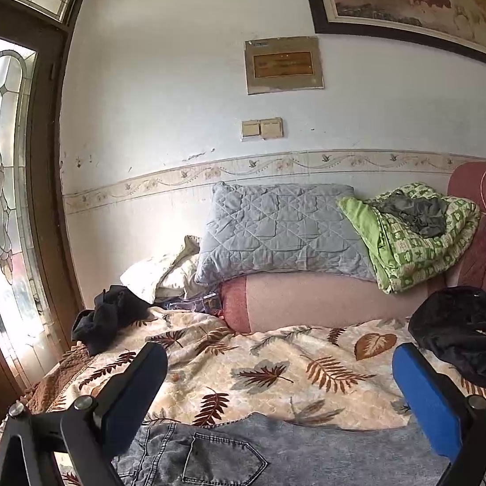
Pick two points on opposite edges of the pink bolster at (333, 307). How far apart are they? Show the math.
Physical size ≈ 17.1 cm
Endpoints: (331, 275), (335, 326)
Apparent size = √((335 - 331)² + (326 - 275)²) = 51 px
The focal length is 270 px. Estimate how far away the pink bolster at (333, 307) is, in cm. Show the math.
Distance = focal length · physical size / apparent size = 270 · 17.1 / 51 = 90.5 cm
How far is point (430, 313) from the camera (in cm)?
73.4
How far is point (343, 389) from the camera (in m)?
0.550
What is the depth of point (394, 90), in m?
0.938
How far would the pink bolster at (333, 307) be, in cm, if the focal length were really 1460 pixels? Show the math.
Distance = focal length · physical size / apparent size = 1460 · 17.1 / 51 = 489.5 cm
